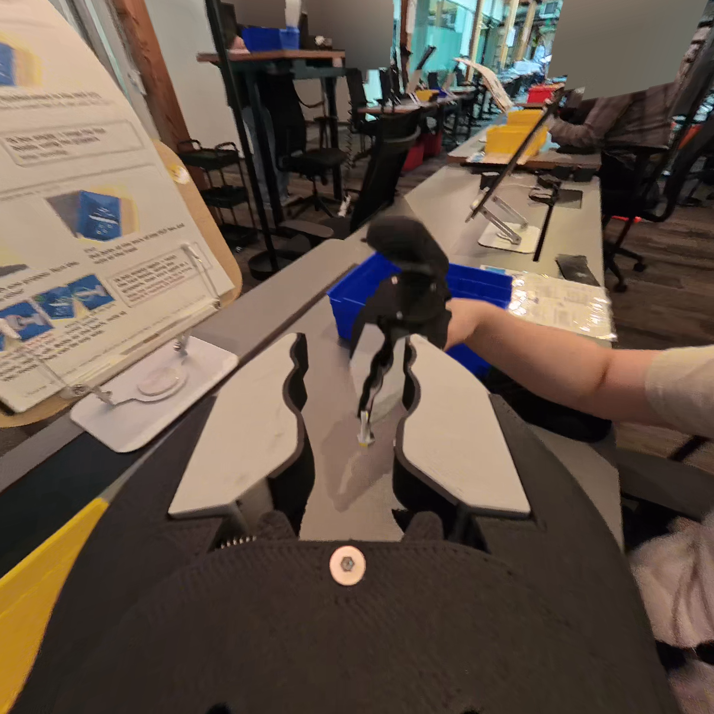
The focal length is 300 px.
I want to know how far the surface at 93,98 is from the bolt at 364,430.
Looks like 47.6 cm.
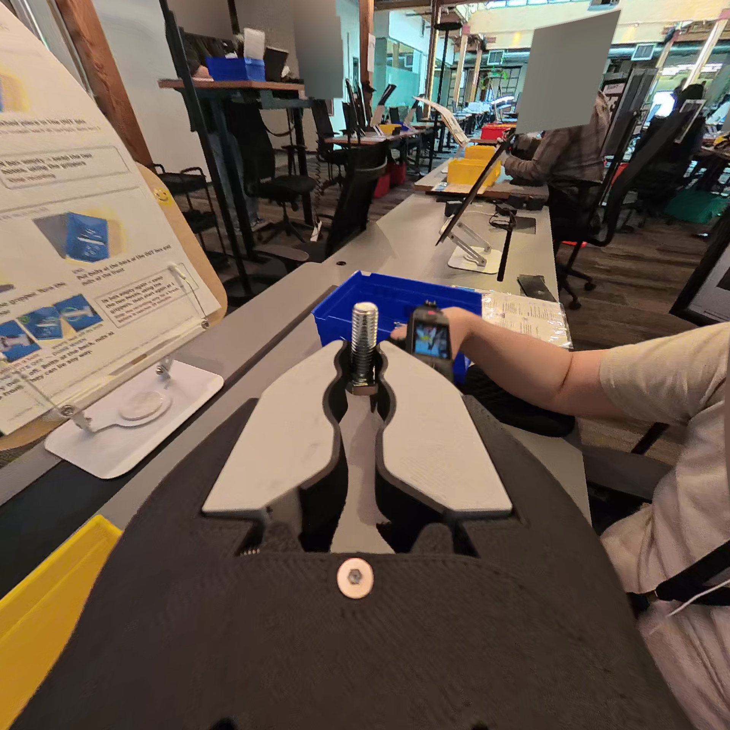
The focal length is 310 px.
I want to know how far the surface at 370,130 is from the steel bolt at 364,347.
Looks like 515.3 cm.
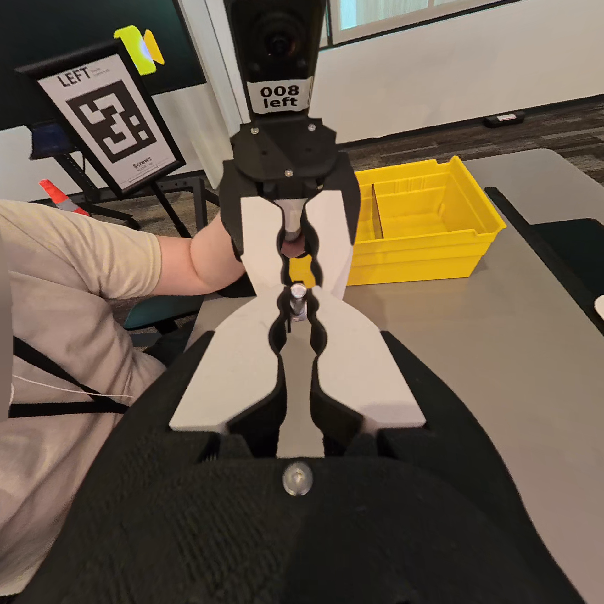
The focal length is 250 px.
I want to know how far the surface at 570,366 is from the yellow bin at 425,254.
Looks like 21.0 cm.
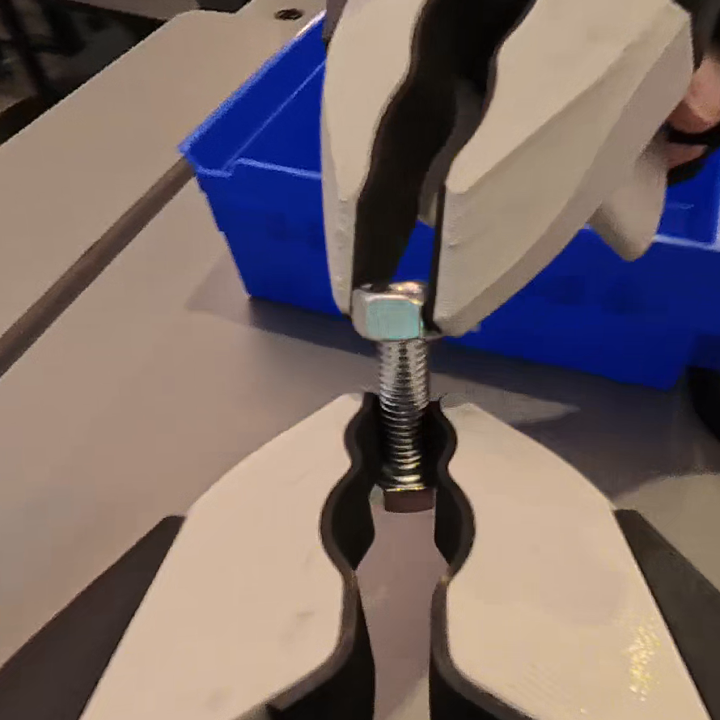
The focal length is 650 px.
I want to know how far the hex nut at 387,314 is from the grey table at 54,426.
Looks like 31.4 cm.
